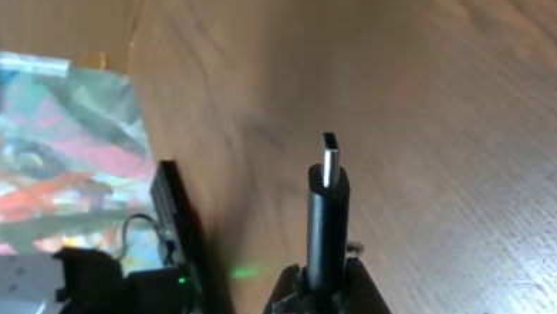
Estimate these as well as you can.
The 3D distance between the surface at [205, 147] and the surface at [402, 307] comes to 35 cm.
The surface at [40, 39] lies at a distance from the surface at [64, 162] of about 31 cm.
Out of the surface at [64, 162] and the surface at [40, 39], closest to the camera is the surface at [40, 39].
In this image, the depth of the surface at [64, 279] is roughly 45 cm.
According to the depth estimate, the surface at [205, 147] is 58 cm from the camera.
